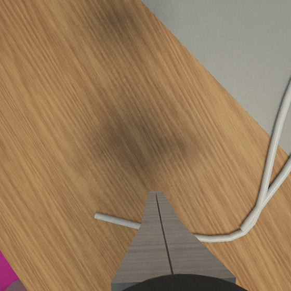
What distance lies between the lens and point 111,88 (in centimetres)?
22.7

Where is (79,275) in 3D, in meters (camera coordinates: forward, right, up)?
(0.271, -0.078, -0.152)

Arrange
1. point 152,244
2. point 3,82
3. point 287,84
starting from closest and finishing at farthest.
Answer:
point 152,244, point 287,84, point 3,82

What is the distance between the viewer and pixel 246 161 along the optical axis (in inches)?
8.73

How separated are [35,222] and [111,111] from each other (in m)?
0.158

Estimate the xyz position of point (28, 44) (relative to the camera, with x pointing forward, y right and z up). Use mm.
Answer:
(230, -116, 100)

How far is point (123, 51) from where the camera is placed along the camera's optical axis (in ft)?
0.718

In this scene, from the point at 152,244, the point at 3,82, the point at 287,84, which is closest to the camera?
the point at 152,244

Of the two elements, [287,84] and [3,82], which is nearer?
[287,84]

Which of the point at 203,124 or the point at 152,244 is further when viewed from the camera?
the point at 203,124

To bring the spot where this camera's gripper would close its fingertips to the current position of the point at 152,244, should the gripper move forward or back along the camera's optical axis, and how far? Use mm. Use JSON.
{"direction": "back", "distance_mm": 64}

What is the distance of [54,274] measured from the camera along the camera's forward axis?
276mm

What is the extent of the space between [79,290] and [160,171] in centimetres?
17.9

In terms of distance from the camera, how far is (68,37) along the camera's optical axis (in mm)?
223

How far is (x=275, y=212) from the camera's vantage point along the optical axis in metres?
0.227

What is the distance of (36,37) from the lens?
227 mm

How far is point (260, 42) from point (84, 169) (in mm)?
206

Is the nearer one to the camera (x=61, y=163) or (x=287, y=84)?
(x=287, y=84)

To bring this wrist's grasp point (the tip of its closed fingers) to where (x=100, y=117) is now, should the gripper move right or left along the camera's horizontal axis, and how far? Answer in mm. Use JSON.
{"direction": "left", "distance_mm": 52}

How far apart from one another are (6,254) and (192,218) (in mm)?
228

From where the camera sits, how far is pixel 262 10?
0.197 metres

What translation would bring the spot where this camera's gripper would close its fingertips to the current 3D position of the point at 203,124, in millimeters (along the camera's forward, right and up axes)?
(58, 49, 54)

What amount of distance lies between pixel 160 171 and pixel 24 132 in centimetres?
15.1

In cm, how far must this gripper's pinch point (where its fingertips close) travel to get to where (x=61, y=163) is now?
13.1

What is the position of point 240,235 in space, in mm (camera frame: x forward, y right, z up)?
(229, 94, -89)

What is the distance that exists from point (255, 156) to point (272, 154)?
0.048 feet

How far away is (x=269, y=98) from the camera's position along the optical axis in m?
0.209
